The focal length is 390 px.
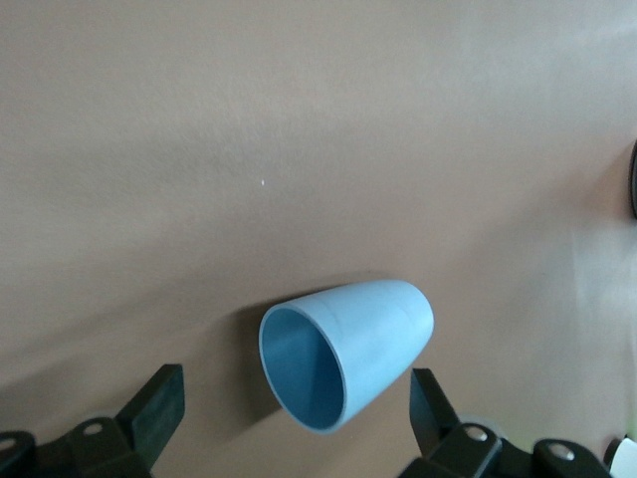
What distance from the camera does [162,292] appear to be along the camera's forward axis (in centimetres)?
20.6

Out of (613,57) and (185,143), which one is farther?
(613,57)

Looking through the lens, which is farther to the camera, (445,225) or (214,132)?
(445,225)

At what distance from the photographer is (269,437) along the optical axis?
0.249m

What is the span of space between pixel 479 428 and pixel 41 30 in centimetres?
23.1

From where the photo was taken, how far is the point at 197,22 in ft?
0.684

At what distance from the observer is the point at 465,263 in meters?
0.368

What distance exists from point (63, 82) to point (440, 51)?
0.932 ft

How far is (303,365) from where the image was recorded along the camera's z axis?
243mm

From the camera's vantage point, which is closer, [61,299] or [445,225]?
[61,299]

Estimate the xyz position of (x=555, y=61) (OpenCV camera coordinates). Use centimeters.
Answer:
(28.3, -22.0, 46.1)

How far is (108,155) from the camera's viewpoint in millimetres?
187

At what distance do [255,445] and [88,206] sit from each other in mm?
173

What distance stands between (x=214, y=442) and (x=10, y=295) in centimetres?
13.4

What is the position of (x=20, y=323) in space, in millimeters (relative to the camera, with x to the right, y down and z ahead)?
(-134, 35, 170)

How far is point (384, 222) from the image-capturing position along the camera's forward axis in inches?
11.78

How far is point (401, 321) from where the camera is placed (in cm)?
23.1

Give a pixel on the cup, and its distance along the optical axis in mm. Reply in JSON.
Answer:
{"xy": [348, 351], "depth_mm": 196}
